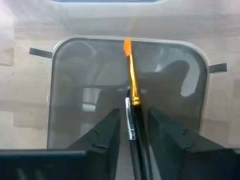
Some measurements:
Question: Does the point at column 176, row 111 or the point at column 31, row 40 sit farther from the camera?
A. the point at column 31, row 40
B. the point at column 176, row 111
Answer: A

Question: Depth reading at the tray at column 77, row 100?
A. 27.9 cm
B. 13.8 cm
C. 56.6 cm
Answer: B

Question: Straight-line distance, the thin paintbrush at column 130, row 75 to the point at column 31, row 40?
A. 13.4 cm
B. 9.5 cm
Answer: B

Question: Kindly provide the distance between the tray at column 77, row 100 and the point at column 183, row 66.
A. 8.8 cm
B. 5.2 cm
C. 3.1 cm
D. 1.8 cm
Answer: A

